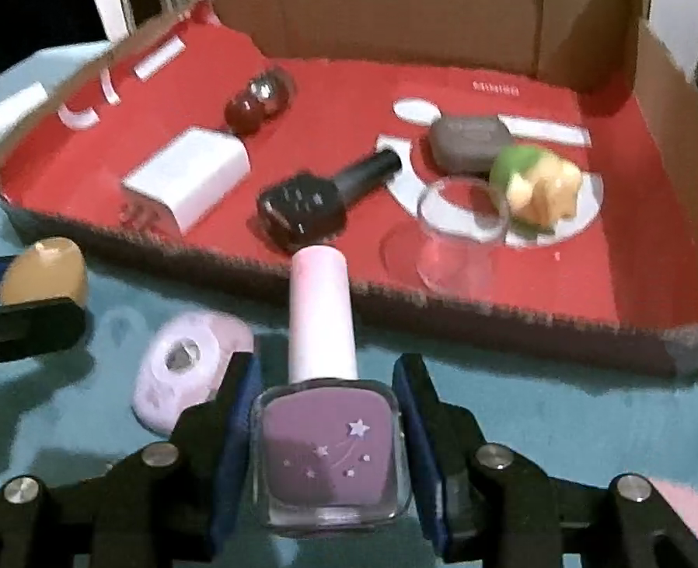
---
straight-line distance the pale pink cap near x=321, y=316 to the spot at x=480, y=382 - 8.4 centimeters
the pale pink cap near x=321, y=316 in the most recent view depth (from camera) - 12.1 centimeters
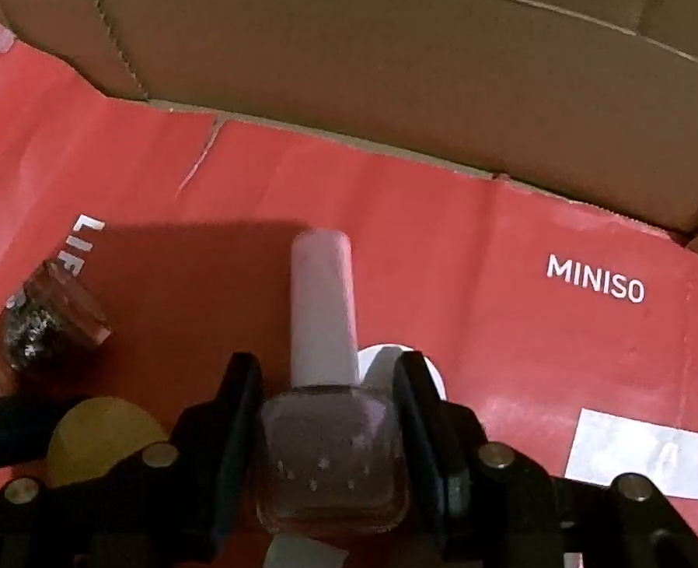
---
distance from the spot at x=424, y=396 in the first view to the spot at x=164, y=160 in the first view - 19.9 centimeters
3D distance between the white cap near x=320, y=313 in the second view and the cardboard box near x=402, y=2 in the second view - 8.0 centimeters
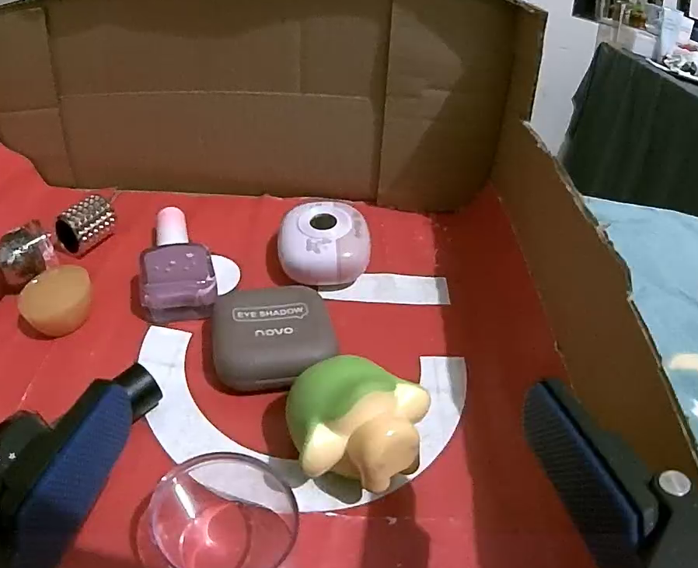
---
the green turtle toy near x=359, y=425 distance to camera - 13.7 centimeters
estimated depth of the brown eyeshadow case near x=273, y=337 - 17.9 centimeters
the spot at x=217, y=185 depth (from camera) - 28.7 centimeters
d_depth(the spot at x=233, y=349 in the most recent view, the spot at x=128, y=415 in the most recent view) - 7.0 centimeters
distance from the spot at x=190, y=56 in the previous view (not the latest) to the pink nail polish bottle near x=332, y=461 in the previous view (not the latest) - 13.3 centimeters
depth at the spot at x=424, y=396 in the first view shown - 10.2 centimeters
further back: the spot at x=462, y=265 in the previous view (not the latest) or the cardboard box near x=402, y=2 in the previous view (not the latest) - The spot at x=462, y=265 in the previous view (not the latest)
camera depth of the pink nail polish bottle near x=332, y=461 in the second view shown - 9.8 centimeters
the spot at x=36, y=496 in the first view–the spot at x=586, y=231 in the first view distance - 24.4 centimeters
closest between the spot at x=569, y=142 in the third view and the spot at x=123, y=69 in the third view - The spot at x=123, y=69 in the third view
